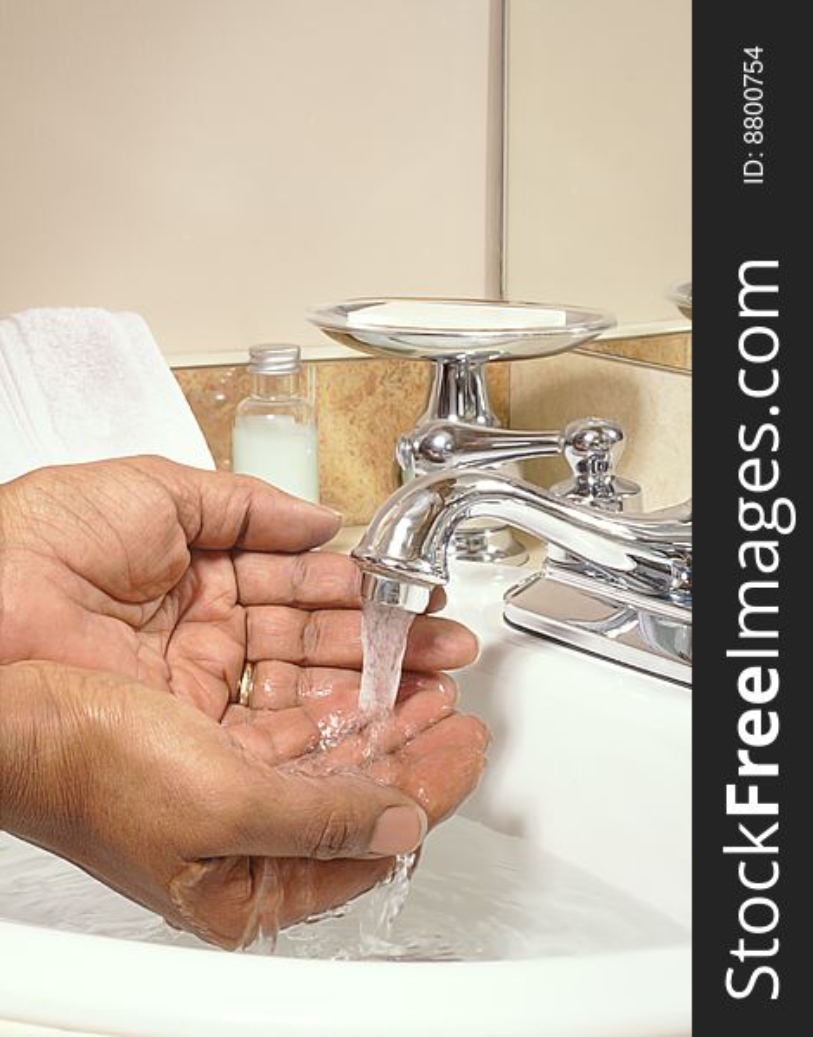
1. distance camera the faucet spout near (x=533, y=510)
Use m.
0.852 m
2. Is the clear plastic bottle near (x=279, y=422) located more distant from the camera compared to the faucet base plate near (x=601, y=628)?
Yep
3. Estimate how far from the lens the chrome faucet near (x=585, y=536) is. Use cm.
85.7 cm
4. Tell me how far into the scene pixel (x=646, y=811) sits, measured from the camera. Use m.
0.856 m
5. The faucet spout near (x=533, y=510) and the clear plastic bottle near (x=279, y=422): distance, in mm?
251 mm
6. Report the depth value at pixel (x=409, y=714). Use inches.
33.2 in
